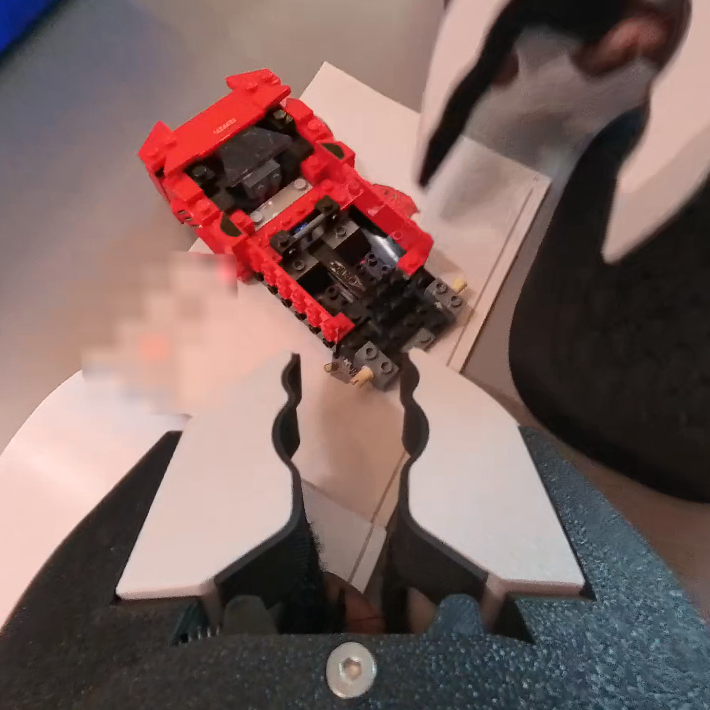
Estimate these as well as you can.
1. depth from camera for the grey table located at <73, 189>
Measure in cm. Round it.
19
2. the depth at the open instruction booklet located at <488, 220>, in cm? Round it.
20
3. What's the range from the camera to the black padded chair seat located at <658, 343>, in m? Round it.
0.17
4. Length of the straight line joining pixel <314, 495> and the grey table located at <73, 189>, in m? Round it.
0.17
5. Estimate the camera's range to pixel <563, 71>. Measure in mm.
238
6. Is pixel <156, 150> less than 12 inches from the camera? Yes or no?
yes
